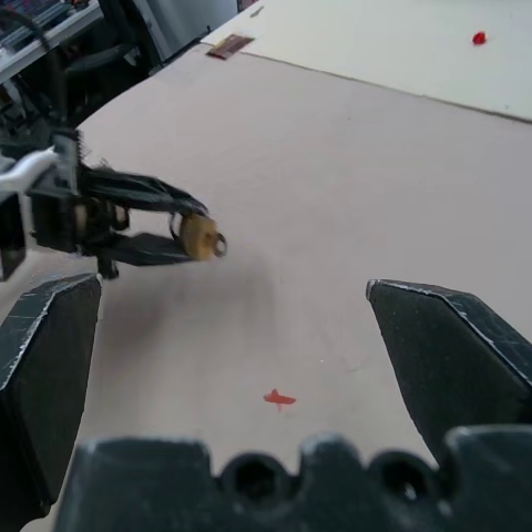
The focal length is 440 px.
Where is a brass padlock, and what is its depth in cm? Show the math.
Location: (200, 236)
Edges: (187, 215), (212, 256)
Span in the image = √((212 - 187)² + (256 - 215)²) = 48 px
True span ≈ 2.9 cm
Depth = focal length · true span / span in the image = 440 · 2.9 / 48 = 26.6 cm
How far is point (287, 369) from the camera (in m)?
0.225
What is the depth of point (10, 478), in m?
0.062
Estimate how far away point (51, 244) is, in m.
0.243
